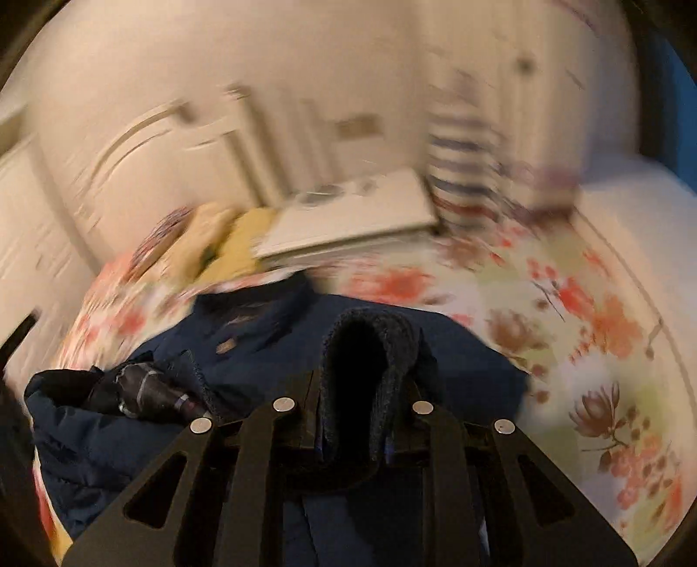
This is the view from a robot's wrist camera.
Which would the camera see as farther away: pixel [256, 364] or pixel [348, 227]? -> pixel [348, 227]
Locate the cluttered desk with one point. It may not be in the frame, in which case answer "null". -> null
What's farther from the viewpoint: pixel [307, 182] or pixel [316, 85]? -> pixel [307, 182]
